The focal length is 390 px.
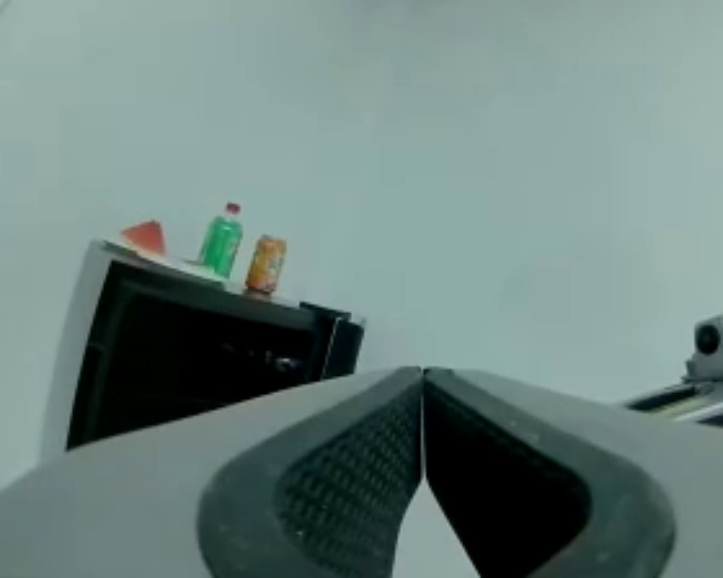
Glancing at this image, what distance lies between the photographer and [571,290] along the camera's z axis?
82.4 cm

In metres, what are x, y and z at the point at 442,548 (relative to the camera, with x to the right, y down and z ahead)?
(0.171, 0.621, 0.872)

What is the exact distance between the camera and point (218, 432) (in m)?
0.082

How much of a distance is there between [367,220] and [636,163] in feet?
2.426

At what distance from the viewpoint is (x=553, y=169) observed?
87.2 cm

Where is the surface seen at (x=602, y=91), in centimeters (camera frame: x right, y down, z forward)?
(64.6, -50.5, 82.3)

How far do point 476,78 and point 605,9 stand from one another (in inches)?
18.82

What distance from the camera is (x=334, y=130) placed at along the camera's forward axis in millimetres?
1163

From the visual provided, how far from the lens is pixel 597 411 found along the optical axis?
0.256 feet

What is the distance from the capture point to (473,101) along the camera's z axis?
1.001 meters

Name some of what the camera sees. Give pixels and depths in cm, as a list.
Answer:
- fridge (189, 349): 58.6 cm

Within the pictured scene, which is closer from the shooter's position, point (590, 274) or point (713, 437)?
point (713, 437)

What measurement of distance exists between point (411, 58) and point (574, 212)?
75.3cm

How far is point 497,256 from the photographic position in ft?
3.011

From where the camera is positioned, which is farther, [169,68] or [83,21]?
[169,68]

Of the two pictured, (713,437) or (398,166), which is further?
(398,166)

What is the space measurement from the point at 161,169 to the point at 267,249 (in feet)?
0.908

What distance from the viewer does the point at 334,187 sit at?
1160mm
